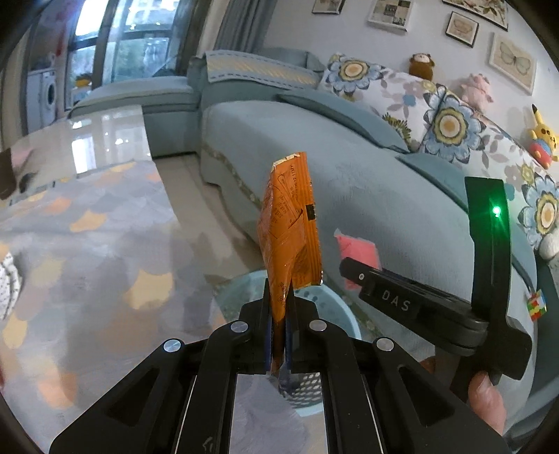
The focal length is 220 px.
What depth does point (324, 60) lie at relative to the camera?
3.957 ft

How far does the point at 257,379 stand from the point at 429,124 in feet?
3.331

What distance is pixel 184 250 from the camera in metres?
0.212

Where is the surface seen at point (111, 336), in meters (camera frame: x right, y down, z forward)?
(-0.140, 0.088, 0.123)

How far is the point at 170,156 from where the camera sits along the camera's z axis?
3.679 ft

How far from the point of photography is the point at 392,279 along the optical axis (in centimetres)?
10.9

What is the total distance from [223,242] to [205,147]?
464 millimetres

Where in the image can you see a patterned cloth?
[87, 244]

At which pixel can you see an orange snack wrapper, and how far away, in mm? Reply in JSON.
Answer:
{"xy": [292, 226], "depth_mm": 110}

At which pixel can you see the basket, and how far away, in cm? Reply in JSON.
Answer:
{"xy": [332, 314], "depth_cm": 39.3}

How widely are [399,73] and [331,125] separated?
52.2cm

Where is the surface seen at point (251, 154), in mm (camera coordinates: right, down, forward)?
(-86, -233, 621)

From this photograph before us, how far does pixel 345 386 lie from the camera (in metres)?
0.048

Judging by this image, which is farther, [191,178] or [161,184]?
[191,178]

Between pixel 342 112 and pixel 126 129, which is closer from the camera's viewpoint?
pixel 126 129

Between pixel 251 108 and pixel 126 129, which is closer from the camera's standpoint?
pixel 126 129

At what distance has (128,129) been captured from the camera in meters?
0.444

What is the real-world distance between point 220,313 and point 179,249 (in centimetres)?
8.3

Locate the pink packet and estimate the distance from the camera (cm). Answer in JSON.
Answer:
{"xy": [358, 249], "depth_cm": 20.6}

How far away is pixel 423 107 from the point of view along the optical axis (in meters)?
0.647

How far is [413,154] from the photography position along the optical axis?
58.8cm
